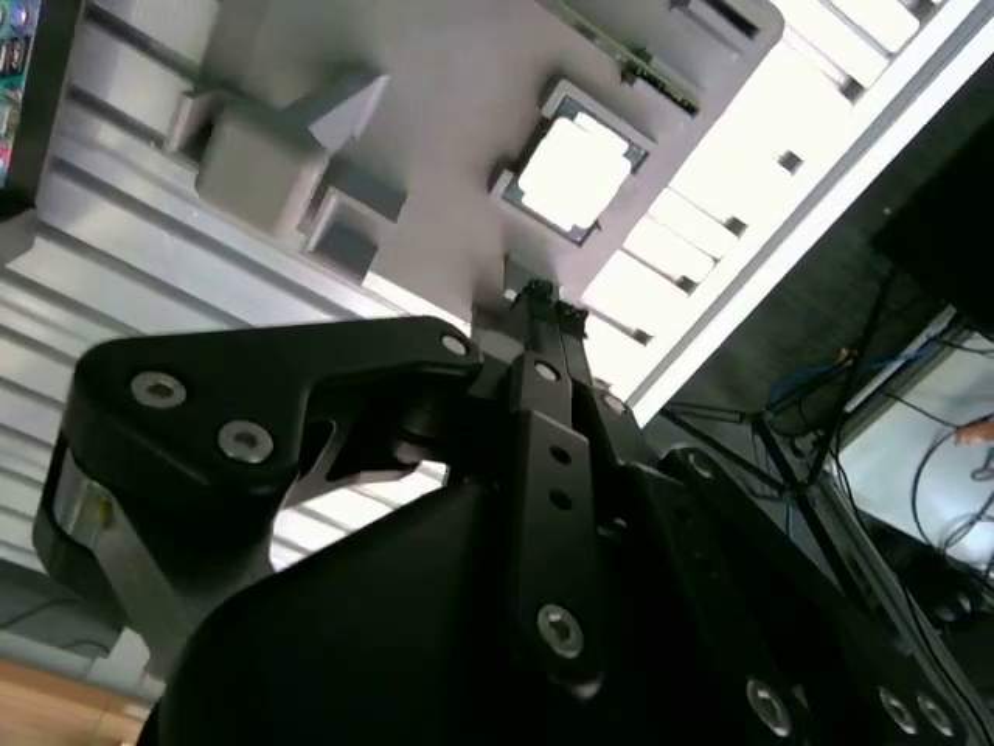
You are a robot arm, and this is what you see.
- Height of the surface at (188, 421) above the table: 0.263 m.
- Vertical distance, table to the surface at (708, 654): 0.277 m.
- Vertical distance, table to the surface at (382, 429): 0.232 m.
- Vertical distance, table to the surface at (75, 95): 0.000 m.
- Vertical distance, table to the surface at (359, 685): 0.287 m.
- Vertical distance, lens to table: 0.319 m.
